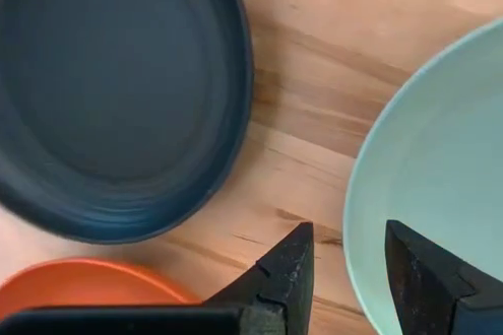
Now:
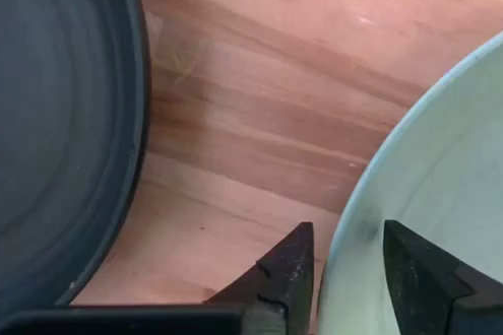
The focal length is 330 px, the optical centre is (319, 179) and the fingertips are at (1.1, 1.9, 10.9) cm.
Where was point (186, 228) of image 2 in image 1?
[268, 169]
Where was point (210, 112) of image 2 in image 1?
[283, 94]
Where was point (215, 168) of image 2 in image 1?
[286, 129]
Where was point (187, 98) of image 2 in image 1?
[269, 86]
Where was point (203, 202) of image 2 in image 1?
[279, 152]
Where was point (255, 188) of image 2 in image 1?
[310, 143]
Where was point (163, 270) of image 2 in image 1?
[253, 196]
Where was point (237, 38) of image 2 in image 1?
[302, 48]
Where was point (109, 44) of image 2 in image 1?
[229, 54]
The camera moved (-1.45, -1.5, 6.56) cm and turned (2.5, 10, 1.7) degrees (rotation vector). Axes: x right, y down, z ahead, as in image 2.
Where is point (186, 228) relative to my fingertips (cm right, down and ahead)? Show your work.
In image 1: (268, 169)
Lens distortion: small
With the camera's turn undone = (268, 169) rotated by (-2.5, -10, -1.7) degrees = (207, 186)
Parallax in y = 186 − 228 = -42 px
Pixels from centre = 186 − 179 = 7 px
Depth = (focal length × move down − pixels from centre × move ahead) / parallax = (330 × (-1.5) − 7 × 6.56) / (-42) = (-495 − 45.92) / (-42) = -540.92 / (-42) = 12.9 cm
Right of the camera = (x − centre x) × depth / focal length = (186 − 319) × 12.9 / 330 = -5.2 cm
Down from the camera = (y − centre y) × depth / focal length = (228 − 179) × 12.9 / 330 = 1.9 cm
From the fingertips = (right, down, depth) − fingertips = (-5.2, 1.9, 12.9) − (1.1, 1.9, 10.9) = (-6.3, 0.0, 2.0) cm
Between the fingers? no
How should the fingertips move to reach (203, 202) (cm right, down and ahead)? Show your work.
In image 1: (279, 152)
Lens distortion: small
With the camera's turn undone = (279, 152) rotated by (-2.5, -10, -1.7) degrees = (218, 168)
Parallax in y = 168 − 202 = -34 px
Pixels from centre = 168 − 179 = -11 px
Depth = (focal length × move down − pixels from centre × move ahead) / parallax = (330 × (-1.5) − (-11) × 6.56) / (-34) = (-495 − (-72.16)) / (-34) = -422.84 / (-34) = 12.4 cm
Right of the camera = (x − centre x) × depth / focal length = (203 − 319) × 12.4 / 330 = -4.4 cm
Down from the camera = (y − centre y) × depth / focal length = (202 − 179) × 12.4 / 330 = 0.9 cm
From the fingertips = (right, down, depth) − fingertips = (-4.4, 0.9, 12.4) − (1.1, 1.9, 10.9) = (-5.5, -1.0, 1.5) cm
Between the fingers? no
